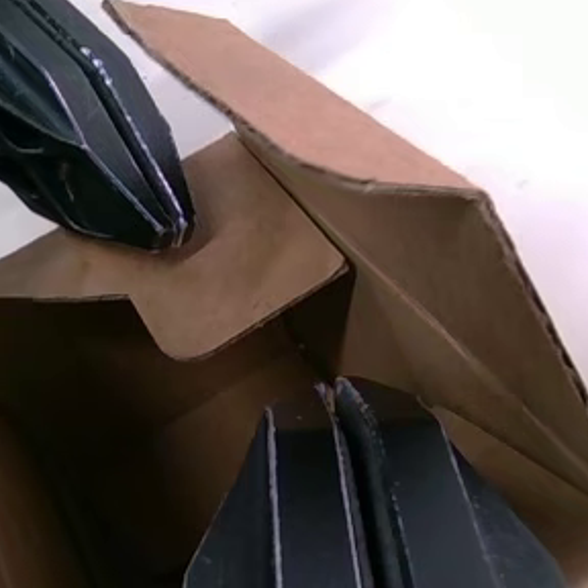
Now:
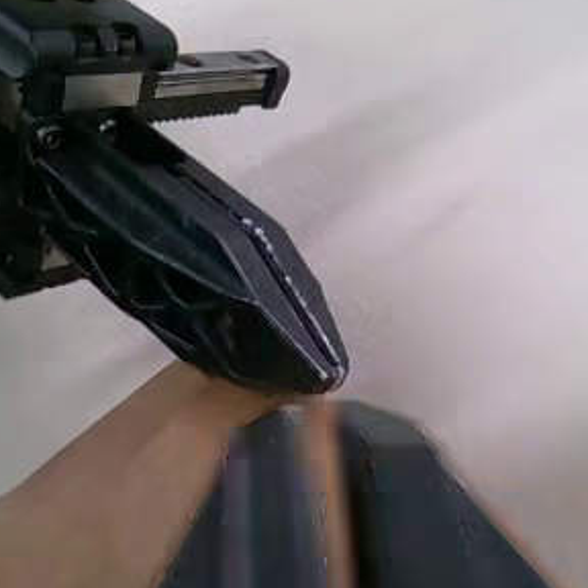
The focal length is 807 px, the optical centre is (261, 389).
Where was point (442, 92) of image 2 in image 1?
[328, 11]
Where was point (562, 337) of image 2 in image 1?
hidden
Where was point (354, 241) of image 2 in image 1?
hidden
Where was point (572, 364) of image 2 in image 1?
hidden
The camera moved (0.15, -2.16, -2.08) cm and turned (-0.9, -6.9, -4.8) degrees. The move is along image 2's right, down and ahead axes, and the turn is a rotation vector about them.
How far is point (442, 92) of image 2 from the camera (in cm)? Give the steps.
Match in image 1: (328, 11)
Lens distortion: small
Corrected for the turn = (328, 11) rotated by (0.9, 6.9, 4.8) degrees = (461, -1)
Parallax in y = -1 - 92 = -93 px
Pixels from centre = -1 - 389 = -390 px
Depth = (focal length × move down - pixels from centre × move ahead) / parallax = (807 × (-2.16) - (-390) × (-2.08)) / (-93) = (-1743.12 - 811.2) / (-93) = -2554.32 / (-93) = 27.5 cm
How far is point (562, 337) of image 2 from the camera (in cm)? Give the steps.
Match in image 1: hidden, so can't triangulate
Depth by eye ≈ 20.1 cm
